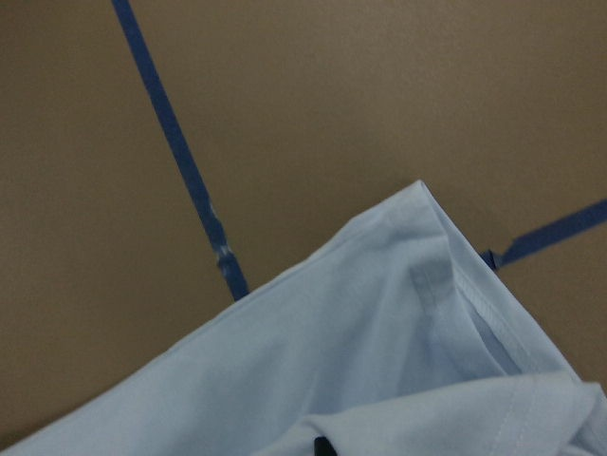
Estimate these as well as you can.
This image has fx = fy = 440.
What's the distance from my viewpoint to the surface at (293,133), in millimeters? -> ~237 mm
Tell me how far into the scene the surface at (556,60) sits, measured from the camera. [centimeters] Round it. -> ~22 cm
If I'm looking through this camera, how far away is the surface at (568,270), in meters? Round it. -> ~0.21 m
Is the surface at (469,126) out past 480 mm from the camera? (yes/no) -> no
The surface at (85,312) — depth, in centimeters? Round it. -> ~24 cm
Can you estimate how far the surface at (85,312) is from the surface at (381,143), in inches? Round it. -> ~7 in
